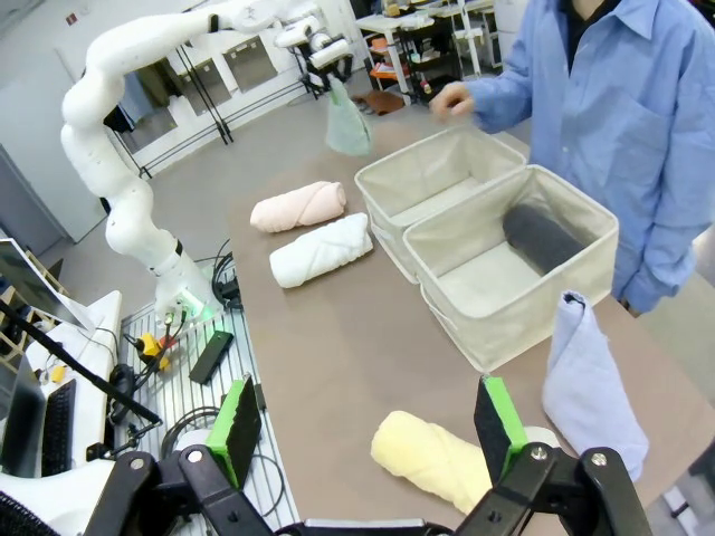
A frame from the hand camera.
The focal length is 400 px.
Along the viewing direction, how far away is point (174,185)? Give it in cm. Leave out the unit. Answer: 366.5
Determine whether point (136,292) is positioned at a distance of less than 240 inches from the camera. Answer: Yes
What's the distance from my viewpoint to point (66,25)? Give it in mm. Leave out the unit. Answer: 2642
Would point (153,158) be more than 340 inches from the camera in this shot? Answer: No
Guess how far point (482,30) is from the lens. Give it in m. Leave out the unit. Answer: 2.887
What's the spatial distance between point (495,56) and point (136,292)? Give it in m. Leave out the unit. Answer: 3.574
